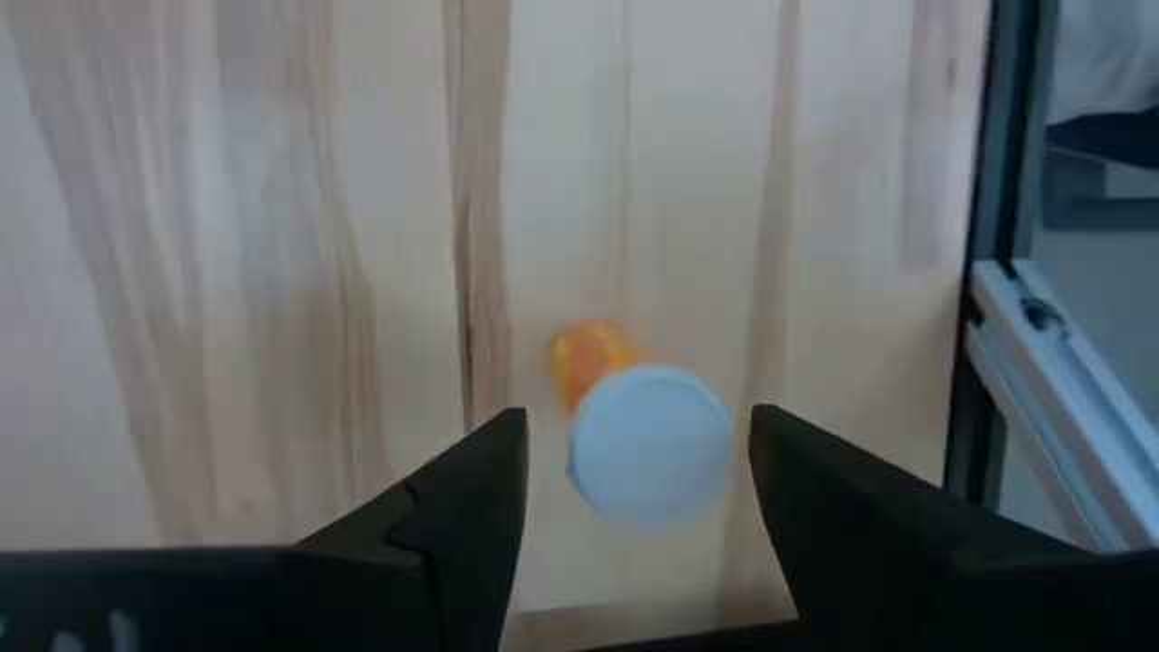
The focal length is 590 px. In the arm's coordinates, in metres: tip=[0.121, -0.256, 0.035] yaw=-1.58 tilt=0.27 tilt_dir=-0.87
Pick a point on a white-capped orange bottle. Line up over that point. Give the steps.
White-capped orange bottle: at (638, 435)
Where the gripper would land: (639, 433)
Gap right in the image ≈ -0.004 m
Gap up in the image ≈ 0.004 m
Image right, in the arm's axes = (cos(yaw), sin(yaw)) = (cos(-1.58), sin(-1.58)) = (-0.009, -1.000)
Image up, in the arm's axes = (-sin(yaw), cos(yaw)) = (1.000, -0.009)
Move = gap right * image right + gap up * image up = -0.004 * (-0.009, -1.000) + 0.004 * (1.000, -0.009) = (0.004, 0.004) m
Goal = tip + move = (0.121, -0.256) + (0.004, 0.004) = (0.125, -0.252) m
Length of the move = sqrt(0.004^2 + 0.004^2) = 0.006 m
Lined up before the move (within 0.02 m)? 0.006 < 0.02, so yes
